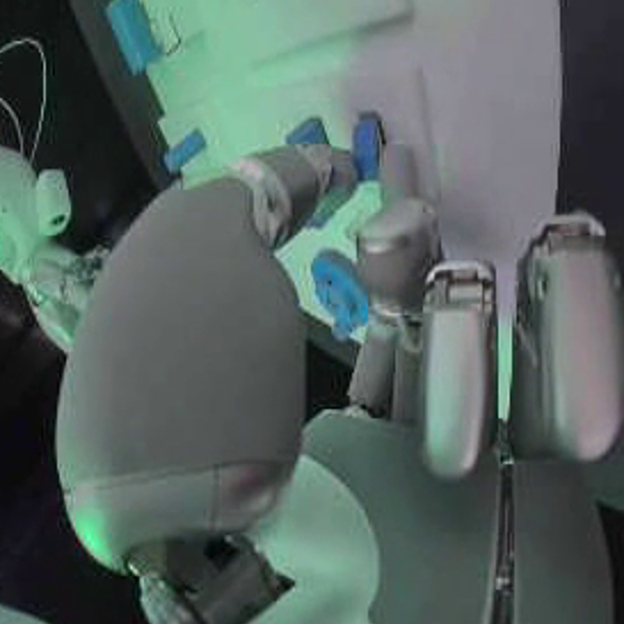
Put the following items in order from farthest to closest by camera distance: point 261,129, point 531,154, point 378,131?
point 261,129 > point 378,131 > point 531,154

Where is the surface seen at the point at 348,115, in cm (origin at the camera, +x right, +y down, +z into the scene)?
(1.6, -7.2, 13.1)

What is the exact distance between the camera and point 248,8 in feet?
0.413

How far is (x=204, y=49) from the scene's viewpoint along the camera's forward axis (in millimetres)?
179

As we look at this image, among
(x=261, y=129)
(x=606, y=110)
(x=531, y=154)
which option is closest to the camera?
(x=606, y=110)

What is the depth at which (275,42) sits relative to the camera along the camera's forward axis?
12.9 centimetres

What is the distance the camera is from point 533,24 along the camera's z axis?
61 millimetres

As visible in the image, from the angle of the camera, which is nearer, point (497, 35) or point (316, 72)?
point (497, 35)

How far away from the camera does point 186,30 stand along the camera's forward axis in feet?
0.529

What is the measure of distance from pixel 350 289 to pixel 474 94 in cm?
14.6

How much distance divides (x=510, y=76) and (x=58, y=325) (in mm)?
418

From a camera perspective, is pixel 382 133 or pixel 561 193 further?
pixel 382 133

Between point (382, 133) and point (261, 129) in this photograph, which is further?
point (261, 129)

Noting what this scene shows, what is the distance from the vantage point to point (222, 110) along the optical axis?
209mm

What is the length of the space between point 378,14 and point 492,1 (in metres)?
0.041

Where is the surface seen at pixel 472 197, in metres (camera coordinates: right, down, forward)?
(0.068, -0.037, 0.117)

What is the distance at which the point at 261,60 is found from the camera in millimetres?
149

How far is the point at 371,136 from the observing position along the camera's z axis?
121 mm

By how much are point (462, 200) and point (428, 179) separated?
1.7 centimetres

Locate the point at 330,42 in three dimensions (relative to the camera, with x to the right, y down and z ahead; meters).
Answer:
(0.007, -0.094, 0.115)

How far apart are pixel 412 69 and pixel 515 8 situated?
0.043 m

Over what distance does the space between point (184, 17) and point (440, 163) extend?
0.178 m

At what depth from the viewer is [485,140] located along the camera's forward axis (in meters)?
0.097
